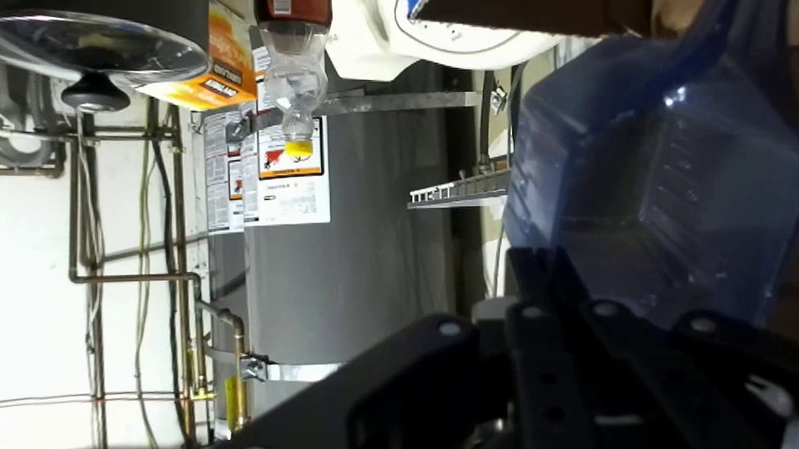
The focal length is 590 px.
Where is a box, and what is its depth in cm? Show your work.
Position in the image: (224, 87)
Opposite edges: (186, 107), (248, 32)
Size in the image = sqrt((248 - 186)^2 + (107 - 32)^2) = 97 px
True size ≈ 15.2 cm
Depth = focal length * true size / size in the image = 590 * 15.2 / 97 = 92.5 cm
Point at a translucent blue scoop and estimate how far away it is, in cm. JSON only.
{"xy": [668, 162], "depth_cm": 16.0}
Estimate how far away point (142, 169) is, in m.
1.955
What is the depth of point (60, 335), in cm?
182.5
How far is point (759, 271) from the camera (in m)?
0.158
